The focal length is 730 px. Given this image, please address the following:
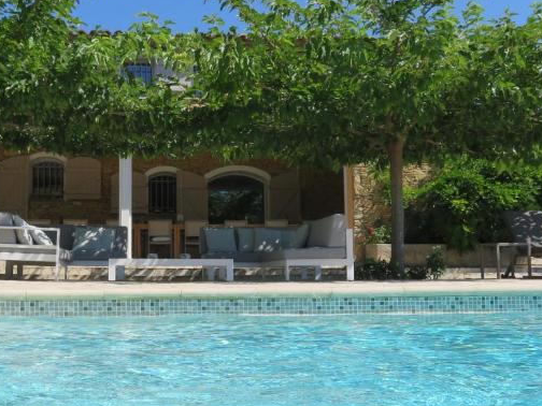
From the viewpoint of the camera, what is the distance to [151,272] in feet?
38.7

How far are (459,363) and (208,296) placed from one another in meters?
2.72

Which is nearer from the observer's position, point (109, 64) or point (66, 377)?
point (66, 377)

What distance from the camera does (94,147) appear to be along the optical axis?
9.97 meters

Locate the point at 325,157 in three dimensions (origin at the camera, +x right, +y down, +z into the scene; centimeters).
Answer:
(74, -64, 1028)

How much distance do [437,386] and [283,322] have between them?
8.11 feet

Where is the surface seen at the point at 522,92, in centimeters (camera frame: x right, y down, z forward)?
(292, -129, 891)

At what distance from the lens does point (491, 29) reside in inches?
355

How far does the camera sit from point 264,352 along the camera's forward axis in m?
4.73

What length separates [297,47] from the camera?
928 centimetres

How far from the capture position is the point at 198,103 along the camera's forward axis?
9.95 m

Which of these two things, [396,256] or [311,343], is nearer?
[311,343]

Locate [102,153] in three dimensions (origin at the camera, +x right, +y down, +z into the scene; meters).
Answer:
(-2.37, -0.70, 10.03)

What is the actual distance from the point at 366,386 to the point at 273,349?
120 centimetres

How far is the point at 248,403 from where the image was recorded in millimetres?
3313

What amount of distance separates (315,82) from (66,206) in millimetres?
8675

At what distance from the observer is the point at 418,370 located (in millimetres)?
4231

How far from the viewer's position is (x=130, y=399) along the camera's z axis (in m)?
3.34

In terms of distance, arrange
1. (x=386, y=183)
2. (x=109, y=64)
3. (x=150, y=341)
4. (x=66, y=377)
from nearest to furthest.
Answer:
(x=66, y=377) < (x=150, y=341) < (x=109, y=64) < (x=386, y=183)

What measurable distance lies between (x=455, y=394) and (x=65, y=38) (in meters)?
6.25

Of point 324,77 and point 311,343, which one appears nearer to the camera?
point 311,343

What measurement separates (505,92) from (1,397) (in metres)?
7.32

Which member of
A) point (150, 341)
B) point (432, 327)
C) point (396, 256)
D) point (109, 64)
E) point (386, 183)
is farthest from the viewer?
point (386, 183)
